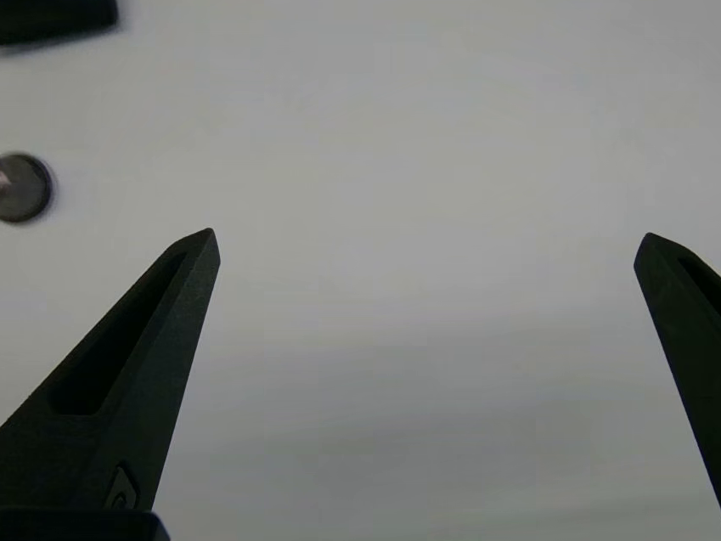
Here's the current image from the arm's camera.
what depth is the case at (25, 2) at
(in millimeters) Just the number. 259
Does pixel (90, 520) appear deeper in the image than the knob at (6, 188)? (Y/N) N
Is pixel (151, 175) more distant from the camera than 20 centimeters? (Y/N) Y
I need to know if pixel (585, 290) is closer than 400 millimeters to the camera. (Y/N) Y
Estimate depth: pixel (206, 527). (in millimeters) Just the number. 268
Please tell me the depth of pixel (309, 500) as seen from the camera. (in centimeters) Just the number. 27.1
